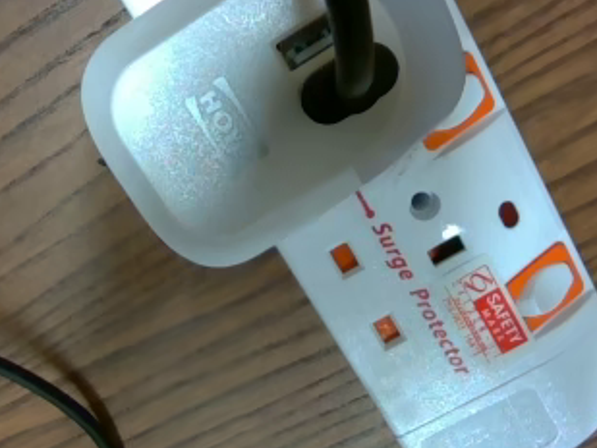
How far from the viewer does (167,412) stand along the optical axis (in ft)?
0.633

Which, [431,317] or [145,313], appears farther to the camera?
[145,313]

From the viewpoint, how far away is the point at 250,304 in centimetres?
18.7

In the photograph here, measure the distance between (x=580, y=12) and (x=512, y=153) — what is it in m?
0.047

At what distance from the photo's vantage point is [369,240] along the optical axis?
15.8cm

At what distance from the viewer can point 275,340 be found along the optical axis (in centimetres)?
19.0

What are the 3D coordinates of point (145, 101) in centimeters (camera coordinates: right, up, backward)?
(-2.9, 2.3, -11.9)

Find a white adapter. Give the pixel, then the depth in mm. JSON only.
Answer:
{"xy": [257, 97], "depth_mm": 117}

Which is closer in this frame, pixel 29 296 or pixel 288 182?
pixel 288 182

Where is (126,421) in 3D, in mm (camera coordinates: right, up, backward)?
(-55, -63, -193)

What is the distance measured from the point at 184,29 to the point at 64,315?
0.347 feet

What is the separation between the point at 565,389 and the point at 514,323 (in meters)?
0.025

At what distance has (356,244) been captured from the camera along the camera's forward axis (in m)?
0.158

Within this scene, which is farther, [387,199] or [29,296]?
[29,296]

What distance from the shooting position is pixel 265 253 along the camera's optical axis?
0.184 m

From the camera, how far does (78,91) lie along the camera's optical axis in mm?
170

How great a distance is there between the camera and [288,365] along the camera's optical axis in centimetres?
19.2

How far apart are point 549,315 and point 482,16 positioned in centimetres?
8.1

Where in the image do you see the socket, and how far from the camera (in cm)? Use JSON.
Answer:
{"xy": [470, 302], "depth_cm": 16.3}
